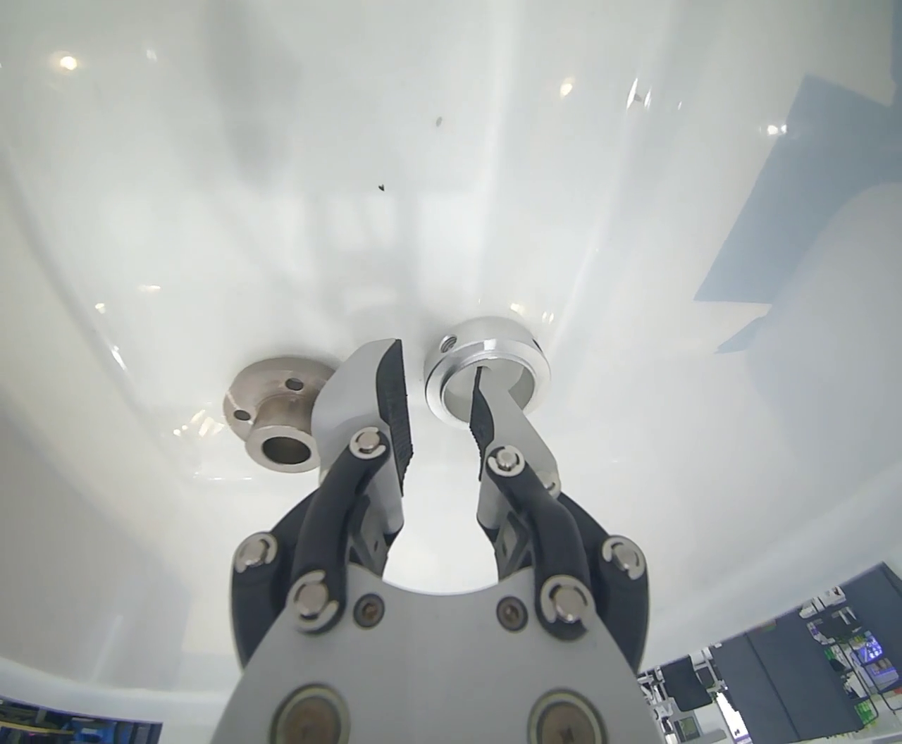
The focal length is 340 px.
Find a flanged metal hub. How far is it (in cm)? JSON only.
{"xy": [268, 406], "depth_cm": 12.6}
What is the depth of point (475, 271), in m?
0.114
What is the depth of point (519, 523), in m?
0.075
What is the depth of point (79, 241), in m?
0.095
